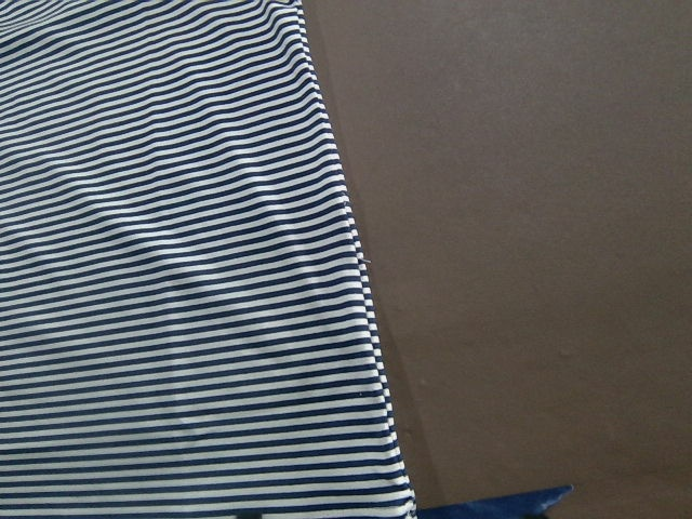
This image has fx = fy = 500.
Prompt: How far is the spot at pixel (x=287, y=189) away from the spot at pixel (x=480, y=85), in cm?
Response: 11.7

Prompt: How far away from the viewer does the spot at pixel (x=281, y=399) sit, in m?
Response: 0.256

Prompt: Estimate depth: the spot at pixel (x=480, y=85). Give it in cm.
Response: 26.0

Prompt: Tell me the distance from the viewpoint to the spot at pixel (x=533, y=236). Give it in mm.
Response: 240

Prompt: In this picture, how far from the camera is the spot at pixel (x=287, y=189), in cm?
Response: 27.9

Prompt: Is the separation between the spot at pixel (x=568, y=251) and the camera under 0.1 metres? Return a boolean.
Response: false

